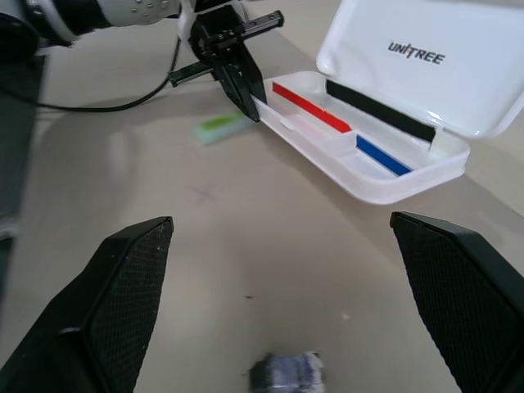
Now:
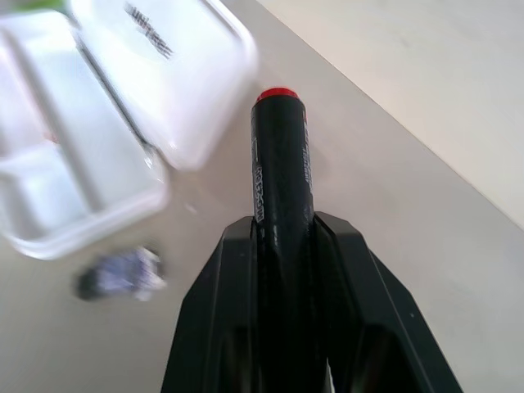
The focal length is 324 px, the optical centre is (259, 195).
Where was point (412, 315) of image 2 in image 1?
on the gripper
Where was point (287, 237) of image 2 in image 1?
moved
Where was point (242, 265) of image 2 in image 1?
on the gripper
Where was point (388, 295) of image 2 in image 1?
on the gripper
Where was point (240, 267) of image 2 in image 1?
on the gripper
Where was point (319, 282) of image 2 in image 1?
on the gripper
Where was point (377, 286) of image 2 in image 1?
on the gripper
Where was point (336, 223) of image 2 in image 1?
on the gripper
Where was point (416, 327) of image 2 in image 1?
on the gripper
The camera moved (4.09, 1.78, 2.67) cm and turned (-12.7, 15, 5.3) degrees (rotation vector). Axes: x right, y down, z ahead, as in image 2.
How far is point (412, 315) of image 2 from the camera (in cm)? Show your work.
Same point in image 1: it moves with the camera, so can't triangulate
Depth ≈ 6.0 cm
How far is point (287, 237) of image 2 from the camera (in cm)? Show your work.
Same point in image 1: it moved, so can't triangulate
Depth ≈ 8.3 cm
